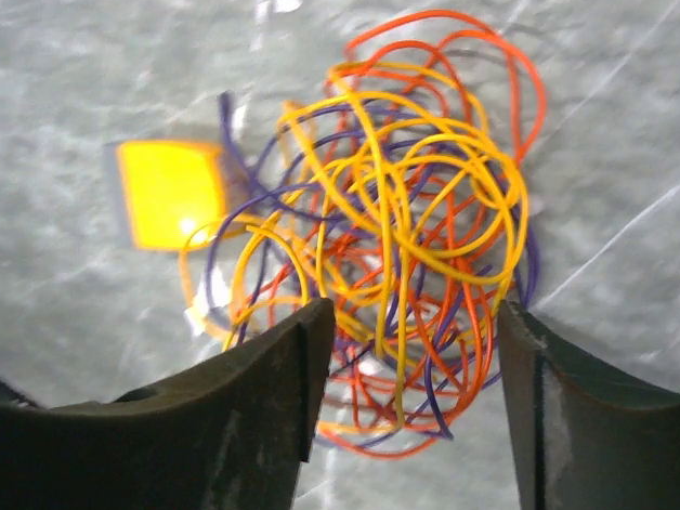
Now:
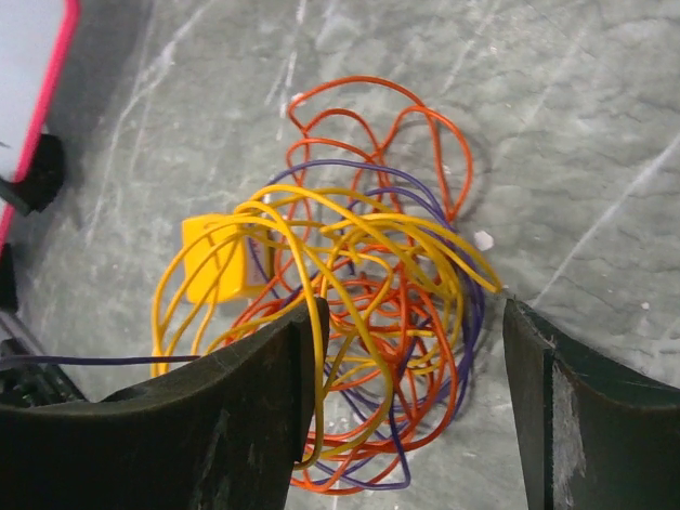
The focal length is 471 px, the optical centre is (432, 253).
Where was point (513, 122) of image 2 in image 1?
[583, 86]
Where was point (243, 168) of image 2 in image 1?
[196, 80]
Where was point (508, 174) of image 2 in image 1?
[568, 142]
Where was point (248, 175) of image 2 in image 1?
[206, 91]
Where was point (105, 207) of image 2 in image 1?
out of view
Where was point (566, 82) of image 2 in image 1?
[649, 53]
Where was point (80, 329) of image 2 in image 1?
out of view
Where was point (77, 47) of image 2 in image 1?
out of view
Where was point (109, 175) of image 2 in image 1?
out of view
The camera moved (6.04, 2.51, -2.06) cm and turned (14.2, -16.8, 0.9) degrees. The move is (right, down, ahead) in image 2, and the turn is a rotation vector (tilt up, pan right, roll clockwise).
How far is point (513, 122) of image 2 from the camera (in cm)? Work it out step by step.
In image 1: (583, 86)
Lens distortion: small
Corrected for the turn = (583, 86) rotated by (-14.2, 16.8, -0.9) degrees = (739, 191)
Parallax in x = 739 − 513 = 226 px
Pixels from centre = 739 − 432 = 307 px
Depth = (focal length × move right − pixels from centre × move ahead) ÷ parallax = (471 × 6.04 − 307 × (-2.06)) ÷ 226 = (2844.84 − (-632.42)) ÷ 226 = 3477.26 ÷ 226 = 15.4 cm
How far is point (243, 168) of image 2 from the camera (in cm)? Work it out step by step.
In image 1: (196, 80)
Lens distortion: small
Corrected for the turn = (196, 80) rotated by (-14.2, 16.8, -0.9) degrees = (357, 216)
Parallax in x = 357 − 243 = 114 px
Pixels from centre = 357 − 432 = -75 px
Depth = (focal length × move right − pixels from centre × move ahead) ÷ parallax = (471 × 6.04 − (-75) × (-2.06)) ÷ 114 = (2844.84 − 154.5) ÷ 114 = 2690.34 ÷ 114 = 23.6 cm
